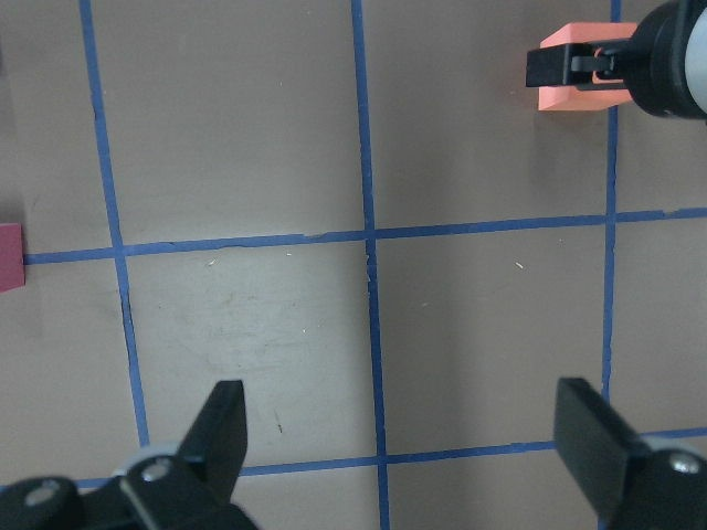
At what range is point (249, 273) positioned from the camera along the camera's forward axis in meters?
0.500

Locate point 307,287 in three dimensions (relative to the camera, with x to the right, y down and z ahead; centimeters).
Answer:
(-5.4, 2.4, 50.6)

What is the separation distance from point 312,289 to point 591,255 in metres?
0.281

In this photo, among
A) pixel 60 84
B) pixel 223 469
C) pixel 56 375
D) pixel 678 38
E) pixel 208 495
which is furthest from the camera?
pixel 56 375

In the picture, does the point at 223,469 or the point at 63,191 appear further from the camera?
the point at 63,191

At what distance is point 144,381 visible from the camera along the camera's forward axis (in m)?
0.513

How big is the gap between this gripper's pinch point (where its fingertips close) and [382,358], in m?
0.368

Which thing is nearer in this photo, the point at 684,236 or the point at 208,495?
the point at 208,495

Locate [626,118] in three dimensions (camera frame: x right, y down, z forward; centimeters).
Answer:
(25.4, -13.9, 49.6)

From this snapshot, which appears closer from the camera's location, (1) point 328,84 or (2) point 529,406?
(1) point 328,84

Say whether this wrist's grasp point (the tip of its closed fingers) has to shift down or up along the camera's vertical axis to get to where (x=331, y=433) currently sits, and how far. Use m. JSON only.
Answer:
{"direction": "down", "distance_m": 0.137}

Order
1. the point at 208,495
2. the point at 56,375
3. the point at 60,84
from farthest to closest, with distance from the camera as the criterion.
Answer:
the point at 56,375 → the point at 60,84 → the point at 208,495

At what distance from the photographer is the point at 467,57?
47.7 cm

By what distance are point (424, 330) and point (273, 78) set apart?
0.281 m

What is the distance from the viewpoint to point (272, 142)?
1.575 ft

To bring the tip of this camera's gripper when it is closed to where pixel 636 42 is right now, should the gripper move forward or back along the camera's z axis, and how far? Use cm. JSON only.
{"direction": "forward", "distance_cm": 15.9}

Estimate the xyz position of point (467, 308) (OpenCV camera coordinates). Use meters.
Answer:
(0.106, 0.045, 0.519)

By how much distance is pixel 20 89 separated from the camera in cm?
45.9

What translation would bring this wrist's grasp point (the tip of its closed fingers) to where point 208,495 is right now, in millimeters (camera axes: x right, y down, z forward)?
(-39, 2, -68)

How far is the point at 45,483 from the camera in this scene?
0.309 ft

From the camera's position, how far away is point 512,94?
485 mm

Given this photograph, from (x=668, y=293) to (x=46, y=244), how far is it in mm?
615

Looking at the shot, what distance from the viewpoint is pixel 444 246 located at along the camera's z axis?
0.507 meters

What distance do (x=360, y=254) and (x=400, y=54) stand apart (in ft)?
0.619

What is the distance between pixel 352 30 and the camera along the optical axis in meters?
0.467

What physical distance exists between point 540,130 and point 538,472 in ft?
1.176

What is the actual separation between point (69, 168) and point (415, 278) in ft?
1.115
